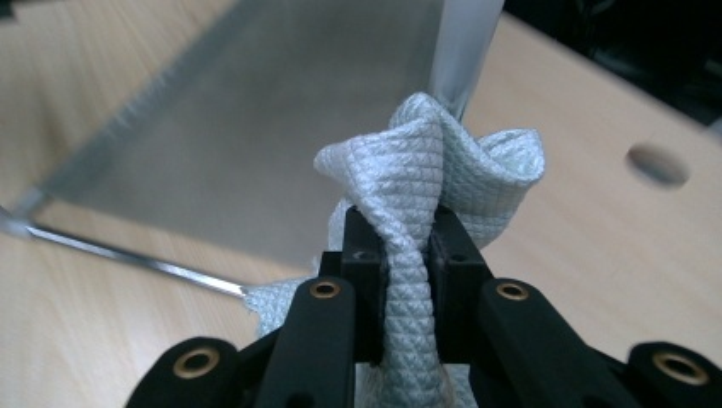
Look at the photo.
The camera's distance to the spot at column 271, row 89 comes out to 34.9 centimeters.
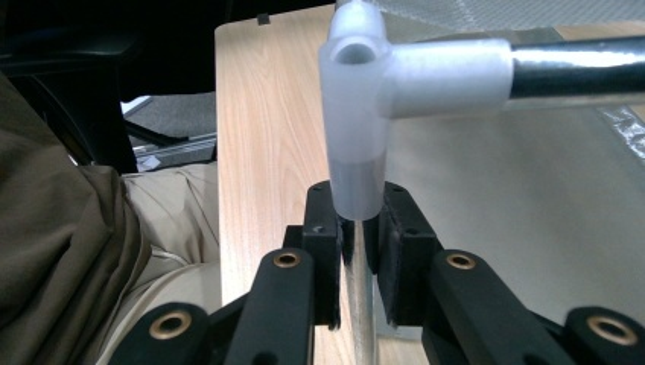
The camera's distance to the spot at column 139, row 102 comes out to 156.5 centimeters.
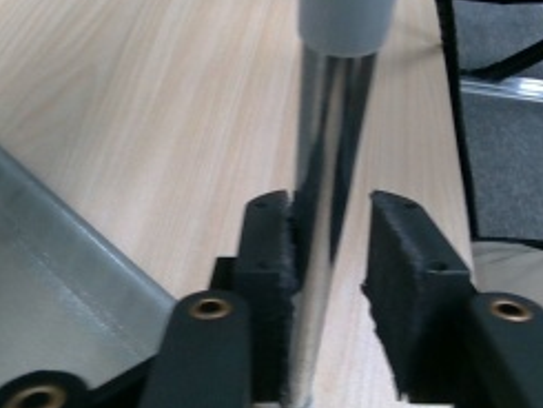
The camera's distance to the spot at column 371, row 120 comes out to 29.7 centimeters.
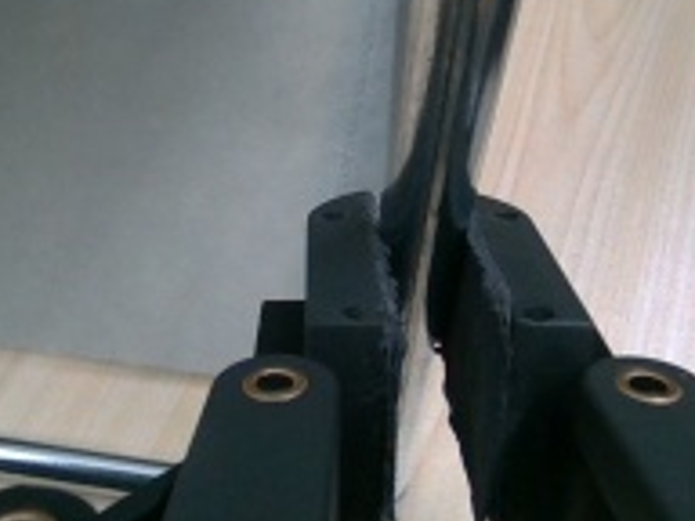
The camera's distance to the spot at column 675, row 59 comes out to 27.9 centimeters.
